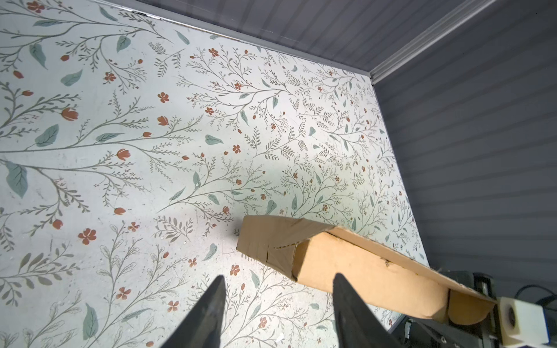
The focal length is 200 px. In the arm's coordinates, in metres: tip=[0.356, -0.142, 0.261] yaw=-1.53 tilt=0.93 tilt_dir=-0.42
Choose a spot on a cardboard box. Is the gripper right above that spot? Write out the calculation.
Cardboard box: at (310, 249)
Going straight down, the gripper lands at: (191, 261)
Error right in the picture ≈ 0.066 m
Error up in the picture ≈ 0.015 m
Picture right, in the arm's axes = (cos(yaw), sin(yaw)) = (cos(-1.53), sin(-1.53)) = (0.041, -0.999)
Picture up, in the arm's axes = (-sin(yaw), cos(yaw)) = (0.999, 0.041)
Move = error right * picture right + error up * picture up = 0.066 * (0.041, -0.999) + 0.015 * (0.999, 0.041) = (0.018, -0.065) m
Target = tip + move = (0.356, -0.142) + (0.018, -0.065) = (0.374, -0.207) m
Distance to move = sqrt(0.018^2 + (-0.065)^2) = 0.067 m
Lined up (within 0.02 m)? 0.067 >= 0.02, so no
